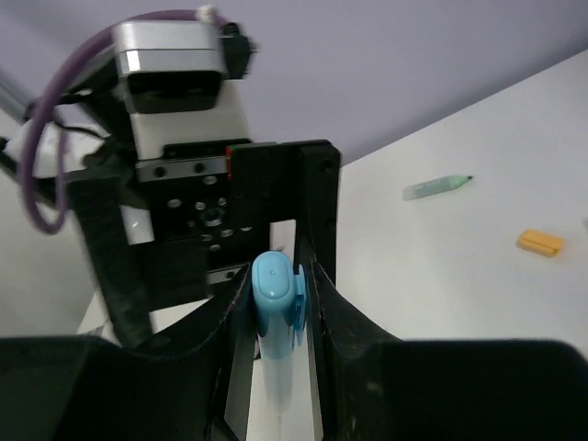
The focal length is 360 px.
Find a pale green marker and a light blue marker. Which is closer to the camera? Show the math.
Pale green marker: at (450, 183), depth ~ 54.7 cm
Light blue marker: at (278, 289), depth ~ 11.9 cm
Depths: 11.9 < 54.7
Answer: light blue marker
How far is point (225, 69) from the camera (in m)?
0.159
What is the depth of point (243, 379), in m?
0.107
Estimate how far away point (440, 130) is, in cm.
64.5
